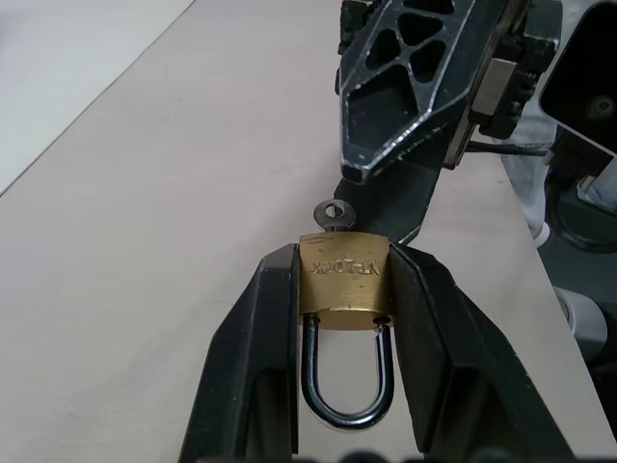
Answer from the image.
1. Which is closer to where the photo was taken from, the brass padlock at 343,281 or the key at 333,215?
brass padlock
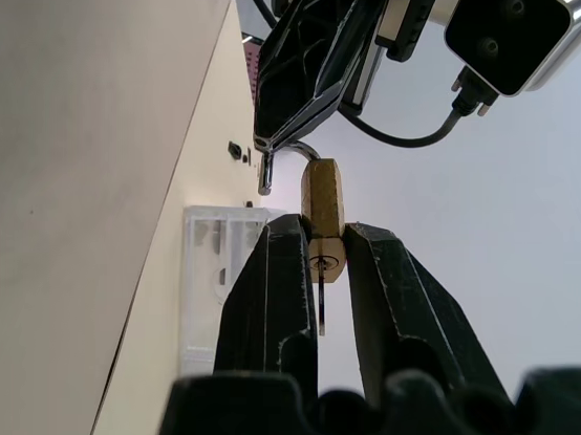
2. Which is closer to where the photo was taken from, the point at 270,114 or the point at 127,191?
point at 270,114
